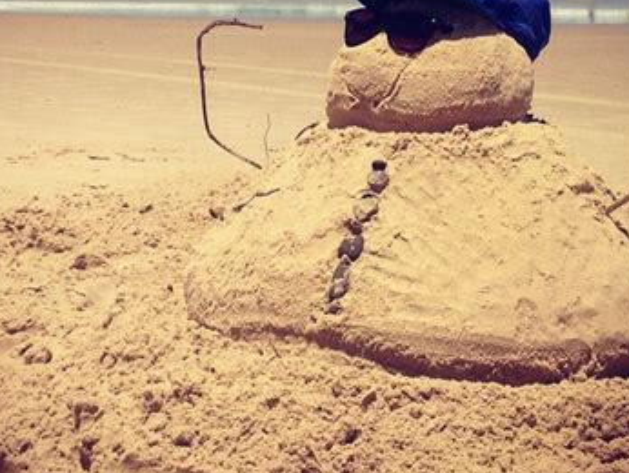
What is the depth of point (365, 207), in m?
3.051
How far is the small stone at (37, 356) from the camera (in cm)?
335.4
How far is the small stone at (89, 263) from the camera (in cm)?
419.9
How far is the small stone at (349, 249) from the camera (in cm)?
298.2
